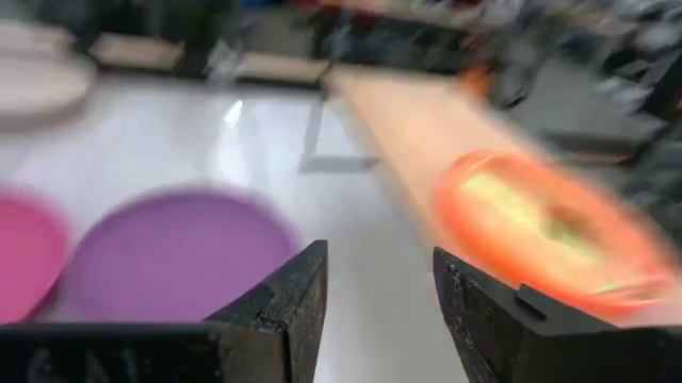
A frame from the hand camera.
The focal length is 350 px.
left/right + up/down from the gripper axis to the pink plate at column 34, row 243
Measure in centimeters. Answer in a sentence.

To center the pink plate at column 34, row 243 on the tool axis, the gripper moves 27.9 centimeters left and 9.0 centimeters down.

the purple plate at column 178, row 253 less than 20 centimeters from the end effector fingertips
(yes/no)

No

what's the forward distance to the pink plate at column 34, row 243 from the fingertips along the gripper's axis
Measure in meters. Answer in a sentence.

In the gripper's forward direction, the gap from the tips to the pink plate at column 34, row 243 measures 0.168 meters.

